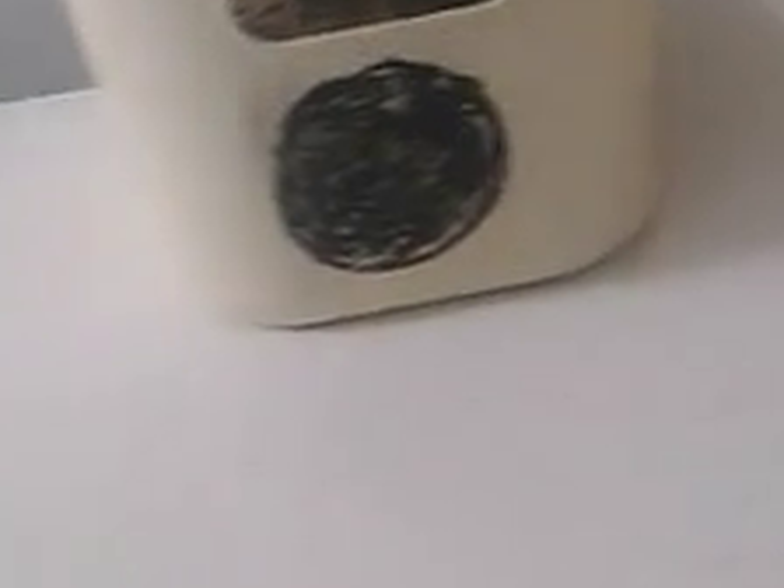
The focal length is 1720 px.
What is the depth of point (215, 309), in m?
0.521
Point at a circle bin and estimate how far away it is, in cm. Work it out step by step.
Pixel: (372, 47)
Edge pixels: (68, 10), (652, 10)
Apparent size = 652 - 68 = 584 px
Actual size ≈ 16.1 cm
Depth = focal length · actual size / apparent size = 1720 · 16.1 / 584 = 47.4 cm
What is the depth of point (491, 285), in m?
0.509
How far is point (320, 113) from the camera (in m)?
0.464
